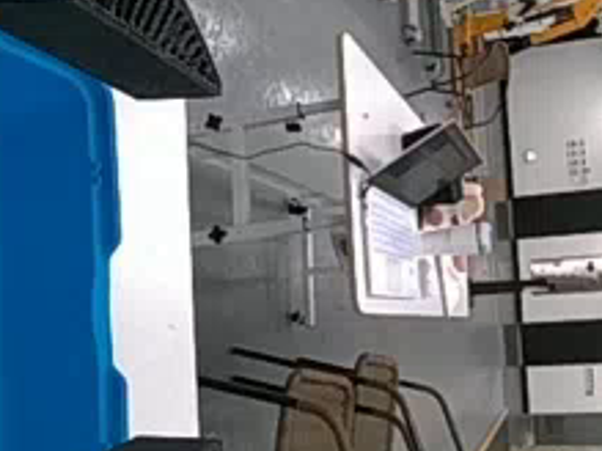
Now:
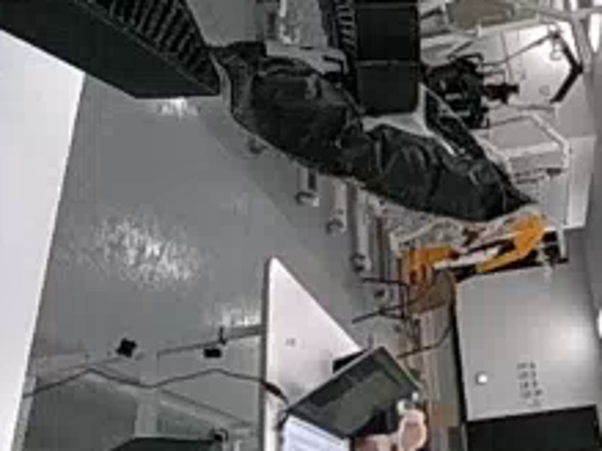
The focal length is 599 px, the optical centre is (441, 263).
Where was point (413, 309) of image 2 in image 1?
[466, 84]
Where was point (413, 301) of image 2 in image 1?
[466, 75]
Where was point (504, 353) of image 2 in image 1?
[553, 130]
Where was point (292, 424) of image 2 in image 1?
[372, 193]
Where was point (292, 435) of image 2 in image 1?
[373, 203]
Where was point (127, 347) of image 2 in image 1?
[214, 122]
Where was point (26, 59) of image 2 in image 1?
out of view
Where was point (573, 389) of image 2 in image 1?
out of view
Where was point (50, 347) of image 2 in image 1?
hidden
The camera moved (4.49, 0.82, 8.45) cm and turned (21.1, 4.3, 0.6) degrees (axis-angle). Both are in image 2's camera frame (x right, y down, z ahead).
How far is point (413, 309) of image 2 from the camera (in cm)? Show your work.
Same point in image 1: (466, 84)
Lens distortion: small
With the camera's turn undone = (466, 84) rotated by (-21.1, -4.3, -0.6) degrees = (420, 310)
Shift in x = 420 − 413 = 7 px, too small to triangulate
Depth ≈ 479.4 cm
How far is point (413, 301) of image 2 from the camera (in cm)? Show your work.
Same point in image 1: (466, 75)
Lens distortion: small
With the camera's turn undone = (466, 75) rotated by (-21.1, -4.3, -0.6) degrees = (420, 302)
Shift in x = 420 − 413 = 7 px, too small to triangulate
Depth ≈ 477.3 cm
